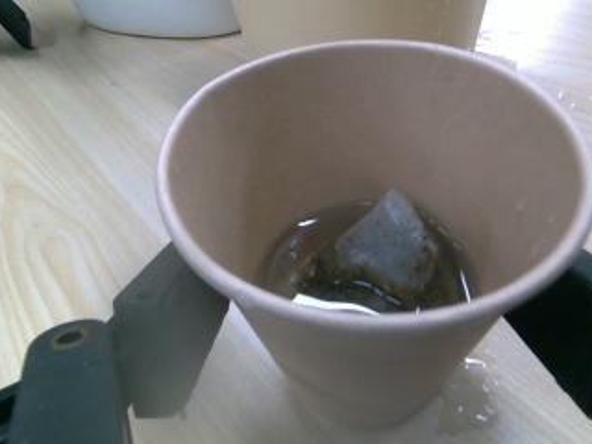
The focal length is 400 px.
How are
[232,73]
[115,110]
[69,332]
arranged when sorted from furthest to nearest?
1. [115,110]
2. [232,73]
3. [69,332]

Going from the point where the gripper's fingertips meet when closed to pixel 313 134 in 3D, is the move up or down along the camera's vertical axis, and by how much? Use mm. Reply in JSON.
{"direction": "up", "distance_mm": 27}

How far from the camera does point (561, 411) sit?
0.351 ft

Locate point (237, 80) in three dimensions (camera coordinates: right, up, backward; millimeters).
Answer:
(-13, 31, -90)

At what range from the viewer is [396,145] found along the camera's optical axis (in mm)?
108

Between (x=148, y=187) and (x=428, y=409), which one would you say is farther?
(x=148, y=187)

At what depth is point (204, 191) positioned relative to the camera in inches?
2.94

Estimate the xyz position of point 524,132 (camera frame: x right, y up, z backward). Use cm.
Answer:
(4.6, 1.8, -7.7)

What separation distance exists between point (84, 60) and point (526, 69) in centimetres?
30.2

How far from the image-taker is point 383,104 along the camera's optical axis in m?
0.10

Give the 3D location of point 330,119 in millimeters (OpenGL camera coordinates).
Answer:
(9, 27, -106)

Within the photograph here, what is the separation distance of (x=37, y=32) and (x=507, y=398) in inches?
16.65

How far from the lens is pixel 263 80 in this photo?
0.09 m

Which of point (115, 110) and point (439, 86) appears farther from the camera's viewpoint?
point (115, 110)

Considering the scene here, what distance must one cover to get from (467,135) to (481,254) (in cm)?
2.9

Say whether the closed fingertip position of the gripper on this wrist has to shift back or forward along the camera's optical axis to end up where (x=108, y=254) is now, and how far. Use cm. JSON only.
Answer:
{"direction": "forward", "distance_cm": 5.9}

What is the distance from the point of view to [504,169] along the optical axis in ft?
0.24

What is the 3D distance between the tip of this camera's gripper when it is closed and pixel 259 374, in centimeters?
5.3

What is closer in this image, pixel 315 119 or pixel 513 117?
pixel 513 117

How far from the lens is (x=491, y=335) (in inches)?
4.89

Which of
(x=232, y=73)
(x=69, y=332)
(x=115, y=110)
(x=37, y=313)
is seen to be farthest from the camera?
(x=115, y=110)

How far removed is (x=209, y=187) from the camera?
77 millimetres

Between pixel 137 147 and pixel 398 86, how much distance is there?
0.16 metres

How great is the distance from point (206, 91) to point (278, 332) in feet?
0.15

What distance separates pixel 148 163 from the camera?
20.9 centimetres

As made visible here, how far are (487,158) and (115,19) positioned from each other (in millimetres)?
330

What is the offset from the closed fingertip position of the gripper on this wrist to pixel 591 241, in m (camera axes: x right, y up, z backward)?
(0.094, -0.001, -0.031)
